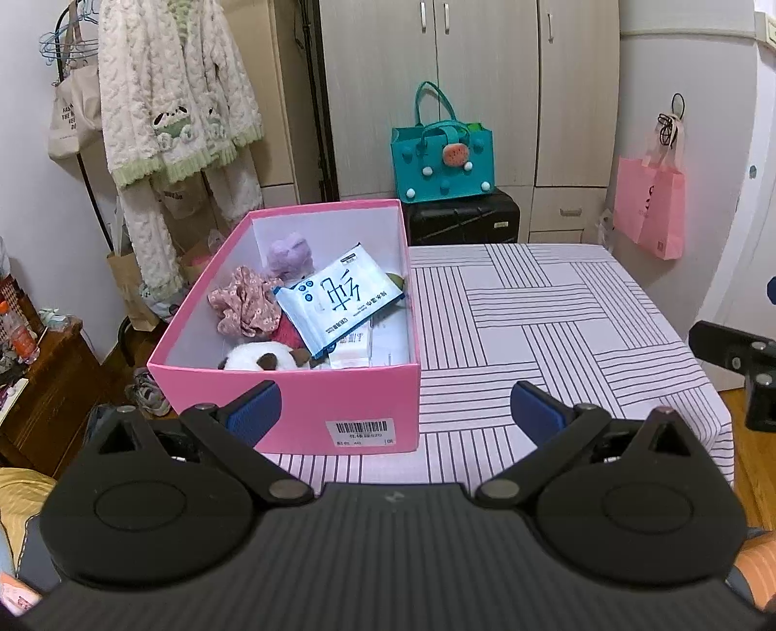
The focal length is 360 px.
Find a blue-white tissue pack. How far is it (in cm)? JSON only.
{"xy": [337, 304], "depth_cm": 36.8}
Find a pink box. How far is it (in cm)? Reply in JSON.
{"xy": [340, 393], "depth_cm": 22.5}
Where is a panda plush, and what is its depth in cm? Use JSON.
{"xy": [265, 357], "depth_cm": 27.2}
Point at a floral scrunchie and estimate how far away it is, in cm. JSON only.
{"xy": [245, 301], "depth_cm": 33.4}
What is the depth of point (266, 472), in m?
0.06
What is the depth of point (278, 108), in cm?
105.5
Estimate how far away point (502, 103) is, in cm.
99.8
